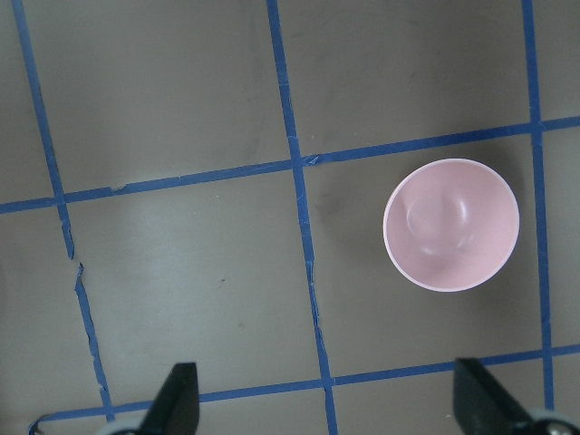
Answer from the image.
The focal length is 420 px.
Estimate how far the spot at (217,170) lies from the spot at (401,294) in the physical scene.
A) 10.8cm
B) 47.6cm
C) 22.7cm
C
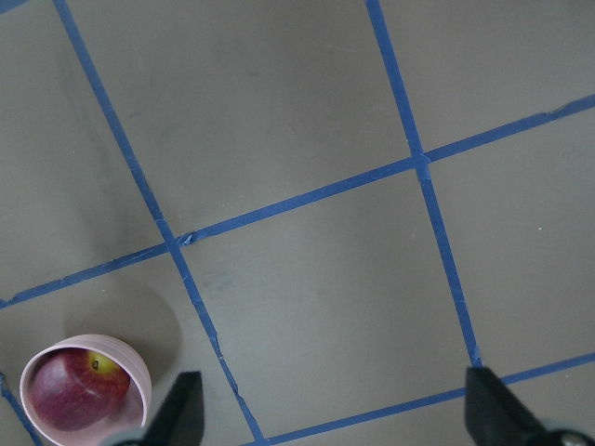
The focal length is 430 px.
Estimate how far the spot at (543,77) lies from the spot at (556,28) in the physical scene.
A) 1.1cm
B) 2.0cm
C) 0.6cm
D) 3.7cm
D
